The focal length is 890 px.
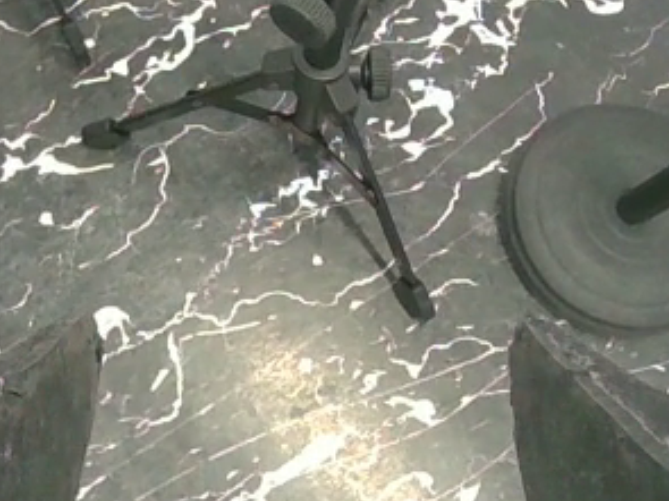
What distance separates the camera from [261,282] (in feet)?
1.347

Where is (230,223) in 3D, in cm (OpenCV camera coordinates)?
(-4.9, -1.3, 41.6)

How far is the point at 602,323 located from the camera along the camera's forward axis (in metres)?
0.416

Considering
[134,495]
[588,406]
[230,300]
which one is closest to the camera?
[588,406]

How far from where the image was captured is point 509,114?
1.463ft

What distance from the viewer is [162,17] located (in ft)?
1.439

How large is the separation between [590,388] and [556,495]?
0.066 feet

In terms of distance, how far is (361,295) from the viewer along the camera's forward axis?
414 mm

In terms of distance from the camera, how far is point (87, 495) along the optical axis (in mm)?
379

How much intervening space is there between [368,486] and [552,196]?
0.157 metres

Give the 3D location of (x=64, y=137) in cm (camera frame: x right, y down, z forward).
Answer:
(-12.8, -5.4, 41.7)

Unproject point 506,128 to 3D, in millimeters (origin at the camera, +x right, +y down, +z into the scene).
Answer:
(86, -61, 444)

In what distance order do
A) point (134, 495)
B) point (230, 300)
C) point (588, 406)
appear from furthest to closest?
point (230, 300) > point (134, 495) > point (588, 406)

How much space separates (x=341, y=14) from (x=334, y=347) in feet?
0.552

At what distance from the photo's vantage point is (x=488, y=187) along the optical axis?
435mm

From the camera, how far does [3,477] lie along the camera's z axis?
0.104 meters

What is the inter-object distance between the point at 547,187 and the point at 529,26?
9.6 cm

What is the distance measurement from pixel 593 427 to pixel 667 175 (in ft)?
0.965

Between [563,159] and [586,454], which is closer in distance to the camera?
[586,454]

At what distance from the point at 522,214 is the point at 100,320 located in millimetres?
199

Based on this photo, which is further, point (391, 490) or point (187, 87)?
point (187, 87)

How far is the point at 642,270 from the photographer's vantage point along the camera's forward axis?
0.412 metres

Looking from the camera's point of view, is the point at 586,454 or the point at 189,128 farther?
the point at 189,128
